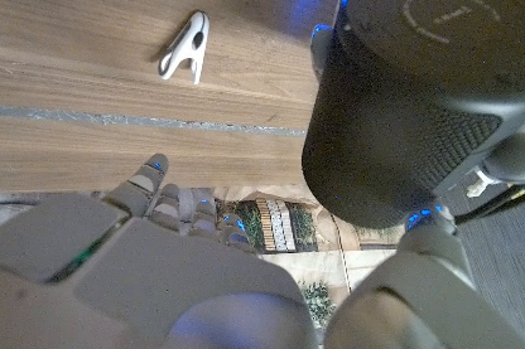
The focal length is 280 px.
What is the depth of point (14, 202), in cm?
45.8
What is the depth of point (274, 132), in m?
0.429
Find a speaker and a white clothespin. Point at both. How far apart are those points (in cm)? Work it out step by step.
Speaker: pixel (449, 61), depth ~ 9.2 cm
White clothespin: pixel (186, 48), depth ~ 21.6 cm
Offset across the image ~ 12.0 cm
Depth offset = 21.6 - 9.2 = 12.4 cm
Total distance = sqrt(offset across the image**2 + depth offset**2) = sqrt(12.0**2 + 12.4**2) = 17.3 cm
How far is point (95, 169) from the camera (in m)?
0.429
